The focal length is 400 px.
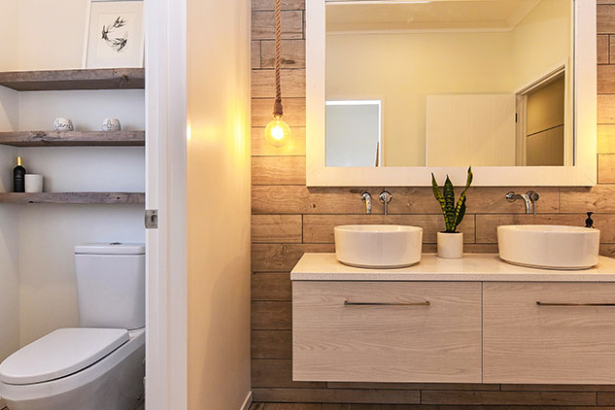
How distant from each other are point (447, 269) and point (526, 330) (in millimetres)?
342

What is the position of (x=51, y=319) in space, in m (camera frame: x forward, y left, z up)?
(2.19, 1.33, -0.60)

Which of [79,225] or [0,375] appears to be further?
[79,225]

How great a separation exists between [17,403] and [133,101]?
4.68 ft

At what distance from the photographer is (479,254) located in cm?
194

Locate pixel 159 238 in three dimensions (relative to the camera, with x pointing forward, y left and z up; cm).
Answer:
(125, 44, -10)

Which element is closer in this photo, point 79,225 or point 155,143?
point 155,143

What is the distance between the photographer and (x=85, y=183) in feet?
7.19

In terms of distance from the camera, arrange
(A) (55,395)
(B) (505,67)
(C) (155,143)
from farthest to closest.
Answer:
(B) (505,67) > (A) (55,395) > (C) (155,143)

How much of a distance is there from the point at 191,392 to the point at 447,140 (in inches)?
60.6

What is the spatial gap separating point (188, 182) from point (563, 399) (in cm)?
202

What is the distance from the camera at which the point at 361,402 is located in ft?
6.53

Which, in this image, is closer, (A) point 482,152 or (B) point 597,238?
(B) point 597,238

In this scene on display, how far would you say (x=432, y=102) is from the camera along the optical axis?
1968mm

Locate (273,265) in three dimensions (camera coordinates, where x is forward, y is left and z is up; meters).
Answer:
(2.06, 0.17, -0.31)

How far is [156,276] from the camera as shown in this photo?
1.25 metres

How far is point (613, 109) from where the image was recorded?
6.19 ft

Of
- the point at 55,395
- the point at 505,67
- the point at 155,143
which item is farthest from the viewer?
the point at 505,67

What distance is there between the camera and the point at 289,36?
2043 mm

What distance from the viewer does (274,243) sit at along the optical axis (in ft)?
6.75

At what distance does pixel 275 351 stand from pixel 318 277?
30.0 inches

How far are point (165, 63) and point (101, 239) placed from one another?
1262 mm

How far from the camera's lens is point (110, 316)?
1.96 metres
